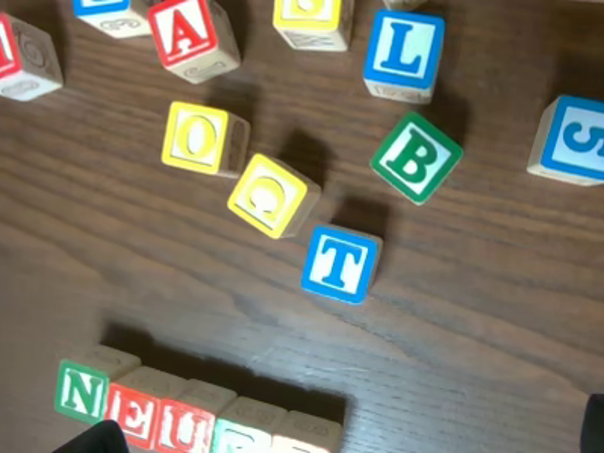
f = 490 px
To centre the blue-rimmed cube at (583,126) in the frame, would a right or left pan of the camera help?
[A] left
[B] right
B
If this photo were mirrored left-to-right, would the blue-rimmed cube at (583,126) then appear to the left of the blue-bordered cube at (345,250)?
[A] no
[B] yes
B
